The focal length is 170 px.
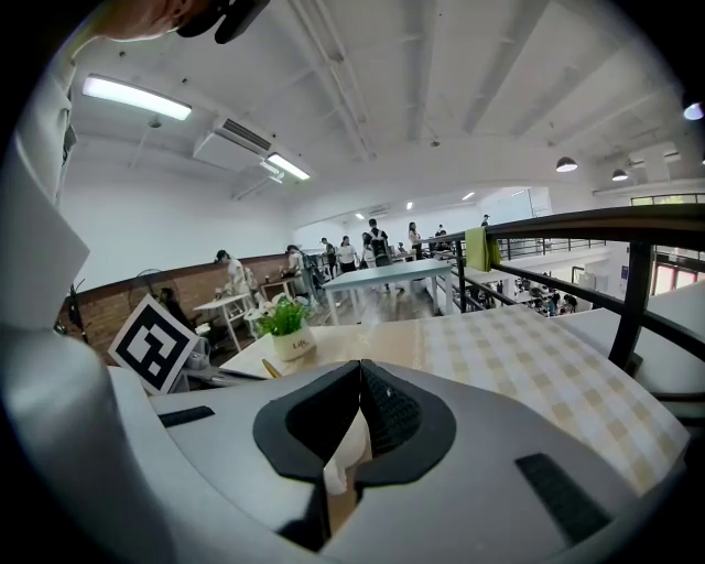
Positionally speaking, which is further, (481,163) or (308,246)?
(308,246)

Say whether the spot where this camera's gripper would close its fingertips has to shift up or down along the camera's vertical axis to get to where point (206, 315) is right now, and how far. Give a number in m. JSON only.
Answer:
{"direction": "down", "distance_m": 0.266}

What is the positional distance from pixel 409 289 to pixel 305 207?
258.0 centimetres

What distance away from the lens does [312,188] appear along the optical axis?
9.743 feet

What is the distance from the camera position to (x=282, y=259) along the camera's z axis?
3.07 m

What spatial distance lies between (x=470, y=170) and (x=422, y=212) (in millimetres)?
1375

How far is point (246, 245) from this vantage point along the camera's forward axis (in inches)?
91.06

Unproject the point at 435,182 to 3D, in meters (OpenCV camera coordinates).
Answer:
(1.350, -1.764, 2.530)

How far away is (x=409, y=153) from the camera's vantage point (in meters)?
2.44

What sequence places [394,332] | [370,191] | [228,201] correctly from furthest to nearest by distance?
1. [370,191]
2. [228,201]
3. [394,332]

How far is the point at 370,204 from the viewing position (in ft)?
9.52

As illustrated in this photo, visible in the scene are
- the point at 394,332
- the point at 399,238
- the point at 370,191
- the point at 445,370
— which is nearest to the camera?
the point at 445,370

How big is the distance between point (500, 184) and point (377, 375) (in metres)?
3.81

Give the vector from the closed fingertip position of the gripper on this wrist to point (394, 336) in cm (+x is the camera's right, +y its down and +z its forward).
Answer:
(8.5, 6.6, 24.4)

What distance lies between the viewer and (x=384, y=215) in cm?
374.8

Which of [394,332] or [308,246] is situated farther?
[308,246]

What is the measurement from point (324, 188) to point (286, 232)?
1188mm

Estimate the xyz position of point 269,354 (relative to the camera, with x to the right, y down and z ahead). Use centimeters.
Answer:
(-22.4, 18.0, 36.7)

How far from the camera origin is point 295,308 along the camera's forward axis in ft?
1.20

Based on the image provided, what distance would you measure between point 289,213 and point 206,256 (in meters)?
2.00

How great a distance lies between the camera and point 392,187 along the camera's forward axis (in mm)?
2728

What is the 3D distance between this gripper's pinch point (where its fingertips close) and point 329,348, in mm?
269

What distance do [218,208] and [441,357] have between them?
2.92 meters

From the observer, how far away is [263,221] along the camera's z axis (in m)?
2.67

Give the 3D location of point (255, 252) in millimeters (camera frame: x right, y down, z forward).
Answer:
(-1721, -485, 2470)

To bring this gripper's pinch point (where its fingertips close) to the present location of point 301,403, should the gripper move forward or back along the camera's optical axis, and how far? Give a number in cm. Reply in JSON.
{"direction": "back", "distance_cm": 4.7}

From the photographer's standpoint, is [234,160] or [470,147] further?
[470,147]
